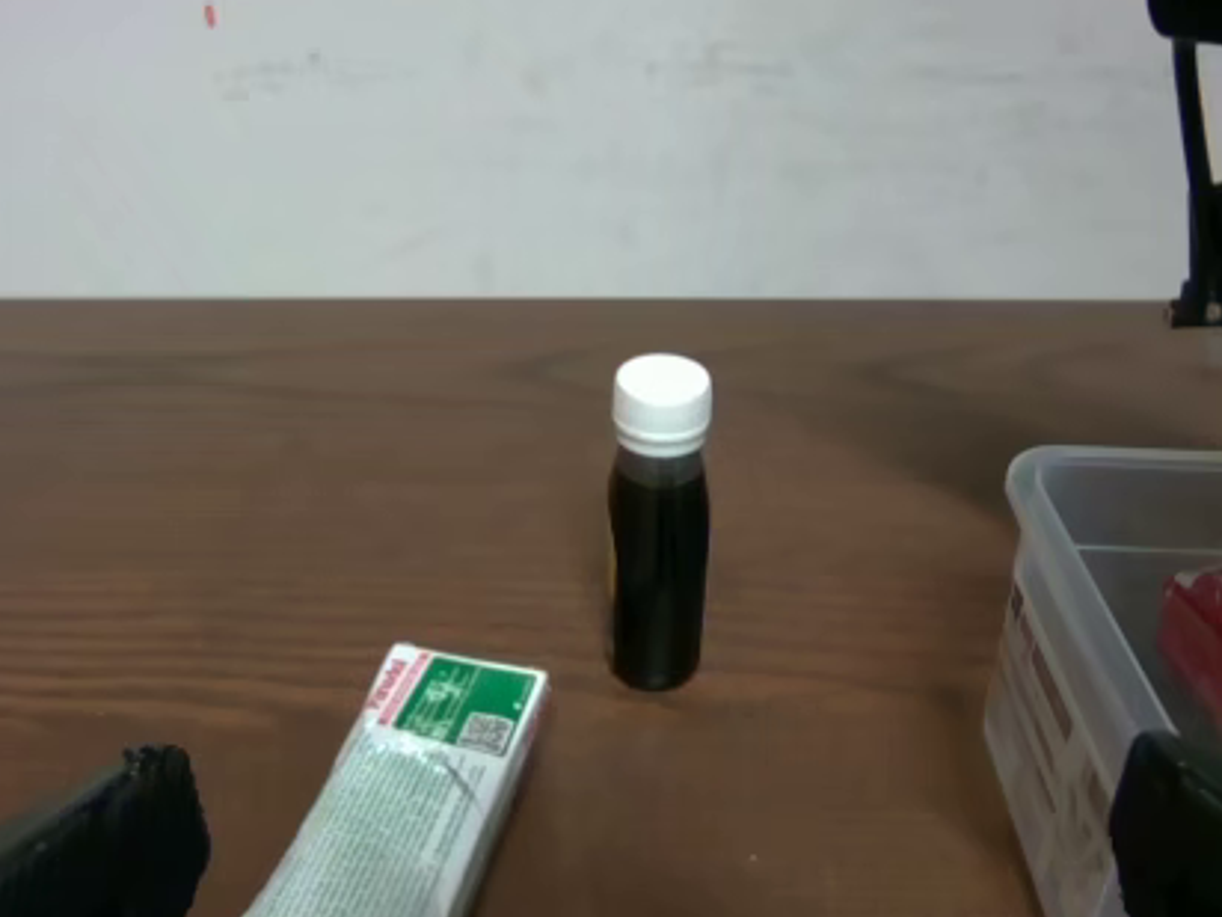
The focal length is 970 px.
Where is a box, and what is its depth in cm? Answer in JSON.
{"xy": [363, 906], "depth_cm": 23.3}
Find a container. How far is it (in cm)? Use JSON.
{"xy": [1125, 508], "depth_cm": 28.3}
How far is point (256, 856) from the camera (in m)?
0.277
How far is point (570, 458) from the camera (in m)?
0.459
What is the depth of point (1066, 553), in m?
0.247
